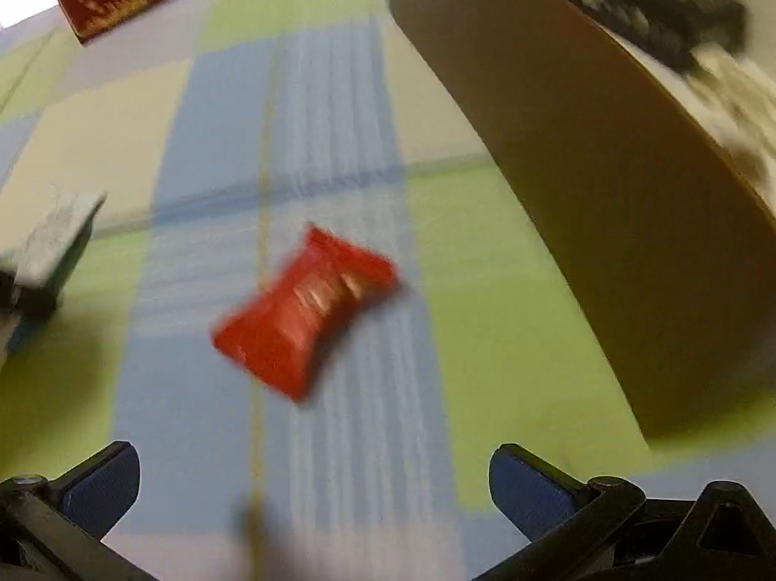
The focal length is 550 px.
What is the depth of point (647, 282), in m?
0.144
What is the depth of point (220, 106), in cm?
33.8
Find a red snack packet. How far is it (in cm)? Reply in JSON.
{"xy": [273, 337], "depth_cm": 21.3}
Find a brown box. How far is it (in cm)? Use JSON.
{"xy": [700, 302], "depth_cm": 11.7}
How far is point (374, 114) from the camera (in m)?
0.300
